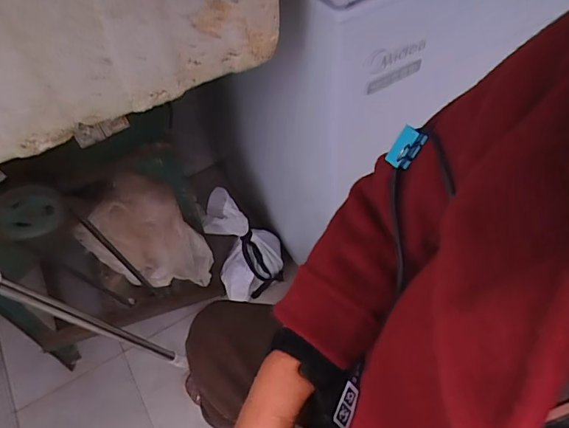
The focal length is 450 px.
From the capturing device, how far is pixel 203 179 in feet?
4.86

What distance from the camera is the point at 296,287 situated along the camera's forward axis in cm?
39.7

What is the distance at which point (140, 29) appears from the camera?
428 mm

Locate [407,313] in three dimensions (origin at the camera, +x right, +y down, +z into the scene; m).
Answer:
(0.081, 0.065, 0.294)

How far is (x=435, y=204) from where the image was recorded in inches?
14.01

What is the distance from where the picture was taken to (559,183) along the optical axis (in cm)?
20.0

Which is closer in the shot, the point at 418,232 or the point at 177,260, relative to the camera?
the point at 418,232

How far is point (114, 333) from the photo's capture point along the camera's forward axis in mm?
791

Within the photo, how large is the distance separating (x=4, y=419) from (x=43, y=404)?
0.255 ft

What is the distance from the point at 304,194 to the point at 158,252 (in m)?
0.39

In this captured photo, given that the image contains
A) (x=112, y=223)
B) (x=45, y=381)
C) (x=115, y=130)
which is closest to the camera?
(x=115, y=130)

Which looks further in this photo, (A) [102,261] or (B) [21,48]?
(A) [102,261]

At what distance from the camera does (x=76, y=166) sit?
709 mm

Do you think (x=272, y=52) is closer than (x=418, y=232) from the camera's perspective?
No

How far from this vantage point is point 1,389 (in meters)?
1.05

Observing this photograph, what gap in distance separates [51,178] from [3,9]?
1.263ft

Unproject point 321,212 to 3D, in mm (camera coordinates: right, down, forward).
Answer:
(100, -5, 1207)

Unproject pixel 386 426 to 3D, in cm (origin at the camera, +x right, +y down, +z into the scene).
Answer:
(5.8, 12.0, 25.6)

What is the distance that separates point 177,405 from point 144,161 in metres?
0.60

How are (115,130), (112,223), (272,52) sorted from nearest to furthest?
(272,52) → (115,130) → (112,223)

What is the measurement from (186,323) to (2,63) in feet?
2.90

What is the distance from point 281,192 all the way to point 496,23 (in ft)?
1.95

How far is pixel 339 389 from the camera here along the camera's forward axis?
0.40 m
